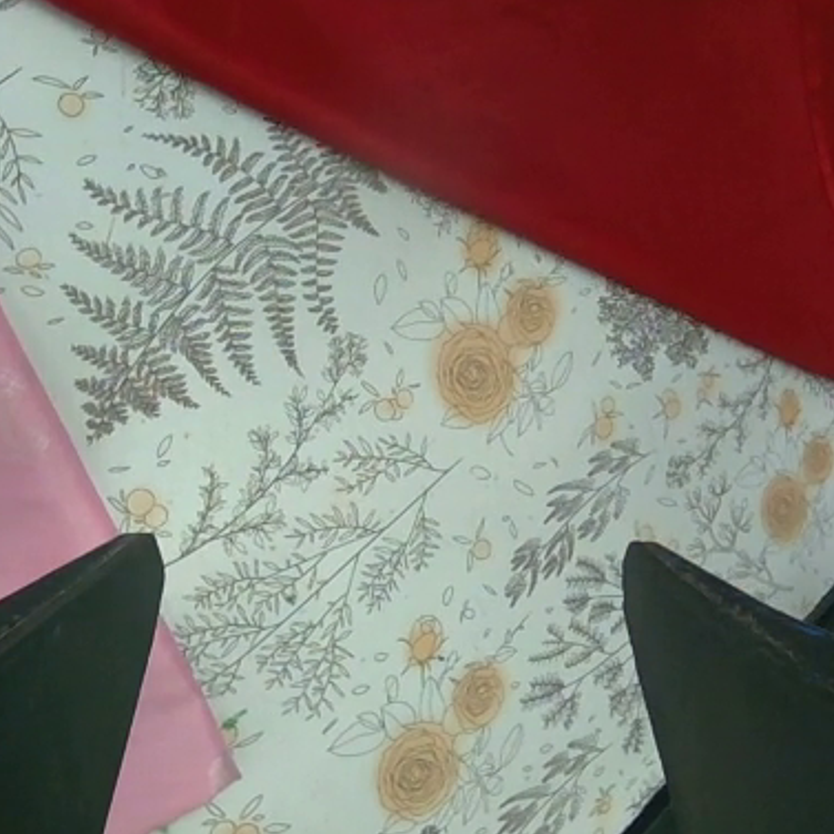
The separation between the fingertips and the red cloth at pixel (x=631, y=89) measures 35.7 centimetres.
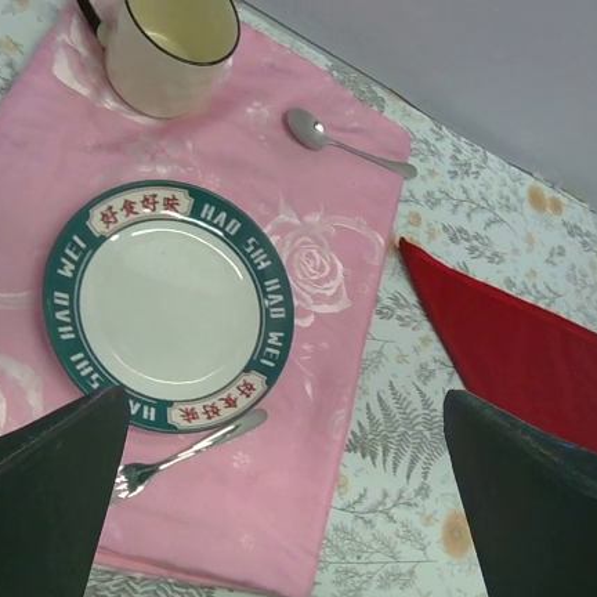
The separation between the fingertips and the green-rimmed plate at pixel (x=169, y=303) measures 30.0 centimetres.
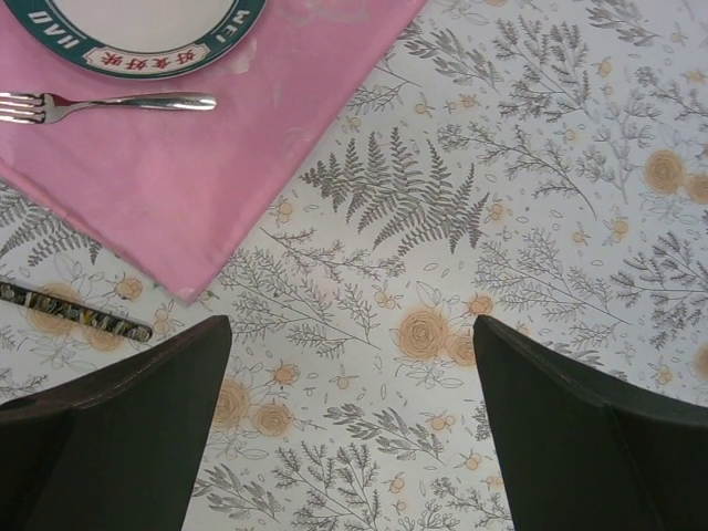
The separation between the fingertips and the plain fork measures 32.8 centimetres.
